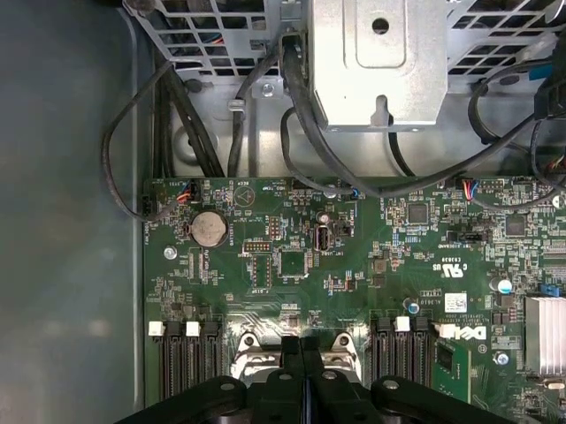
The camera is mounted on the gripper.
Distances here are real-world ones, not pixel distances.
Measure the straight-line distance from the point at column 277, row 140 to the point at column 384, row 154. 6.8 cm
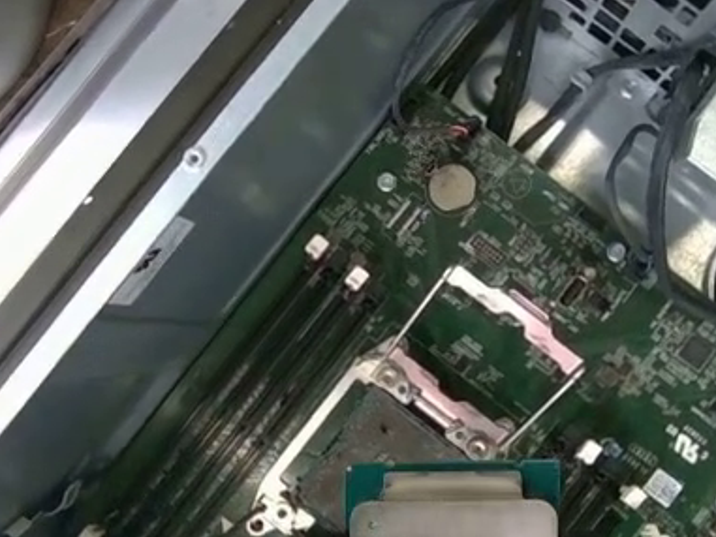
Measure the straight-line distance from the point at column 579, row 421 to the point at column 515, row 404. 2.7 cm
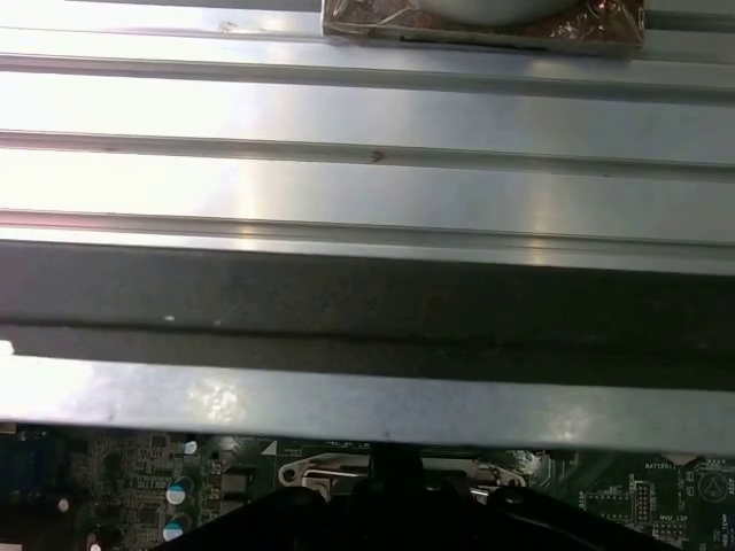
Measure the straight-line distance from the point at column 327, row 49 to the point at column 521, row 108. 10.3 cm
